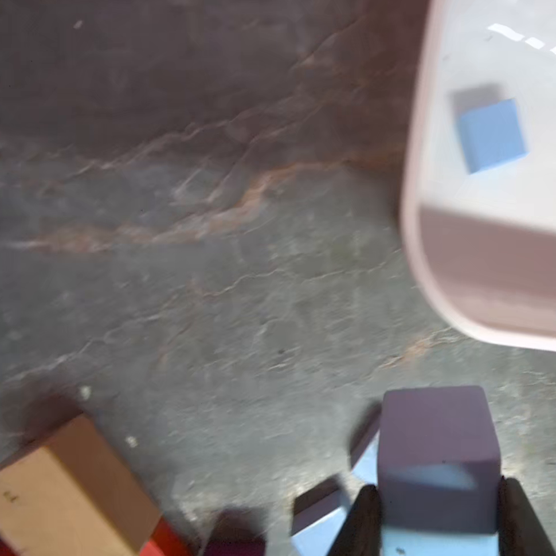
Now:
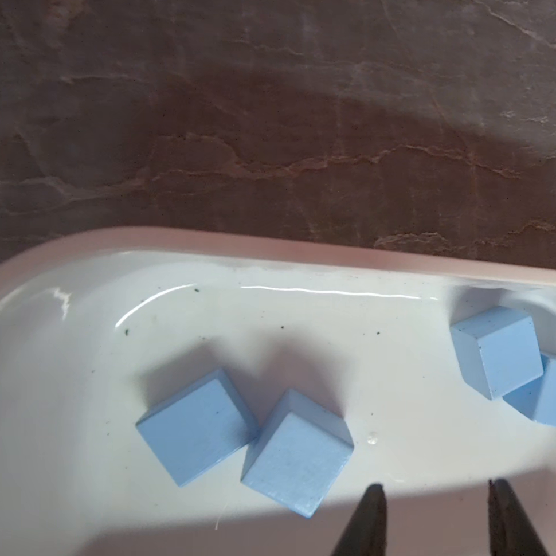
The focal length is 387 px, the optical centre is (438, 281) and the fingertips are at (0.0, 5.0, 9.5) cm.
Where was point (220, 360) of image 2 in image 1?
[506, 97]
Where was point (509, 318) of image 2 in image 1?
out of view
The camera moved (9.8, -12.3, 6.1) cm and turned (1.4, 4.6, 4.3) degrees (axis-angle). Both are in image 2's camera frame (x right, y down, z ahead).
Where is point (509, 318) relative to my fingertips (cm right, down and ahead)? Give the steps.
In image 1: out of view, so can't triangulate
Depth by eye ≈ 18.0 cm
Right of the camera = (x − centre x) × depth / focal length = (509 − 438) × 18.0 / 387 = 3.3 cm
Down from the camera = (y − centre y) × depth / focal length = (318 − 281) × 18.0 / 387 = 1.7 cm
Offset = (right, down, depth) − fingertips = (3.3, 1.7, 18.0) − (0.0, 5.0, 9.5) = (3.3, -3.3, 8.5) cm
Is that point where the fingertips would close? no
